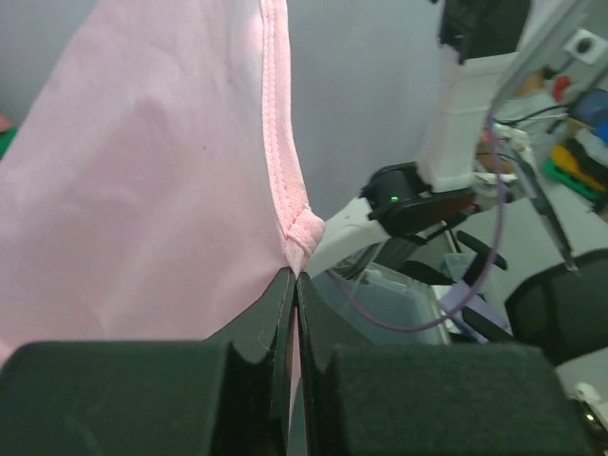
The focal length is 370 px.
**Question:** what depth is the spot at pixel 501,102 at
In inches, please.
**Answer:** Along the camera's viewing axis, the spot at pixel 501,102 is 25 in out.

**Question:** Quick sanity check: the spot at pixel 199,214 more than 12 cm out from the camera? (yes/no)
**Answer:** Yes.

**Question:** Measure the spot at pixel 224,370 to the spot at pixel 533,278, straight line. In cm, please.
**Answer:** The distance separating the spot at pixel 224,370 and the spot at pixel 533,278 is roughly 174 cm.

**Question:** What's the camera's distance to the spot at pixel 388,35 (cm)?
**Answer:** Along the camera's viewing axis, the spot at pixel 388,35 is 58 cm out.

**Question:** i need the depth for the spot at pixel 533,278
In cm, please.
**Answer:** Relative to the camera, the spot at pixel 533,278 sits at a depth of 148 cm.

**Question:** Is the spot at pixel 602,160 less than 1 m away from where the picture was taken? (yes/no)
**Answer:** No.

